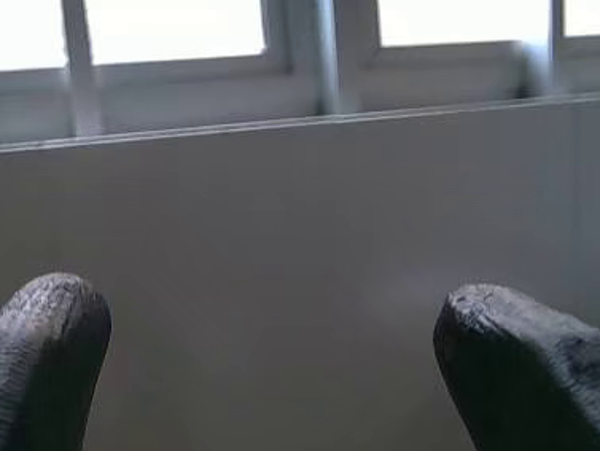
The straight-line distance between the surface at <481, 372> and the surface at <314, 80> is 45.1 centimetres.
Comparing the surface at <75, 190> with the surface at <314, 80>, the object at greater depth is the surface at <314, 80>.
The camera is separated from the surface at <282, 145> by 42.7 centimetres.
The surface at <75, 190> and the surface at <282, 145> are 13.5 centimetres apart.
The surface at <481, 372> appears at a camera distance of 9.0 centimetres.
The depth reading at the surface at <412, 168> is 46.5 centimetres.
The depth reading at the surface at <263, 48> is 51.7 centimetres.
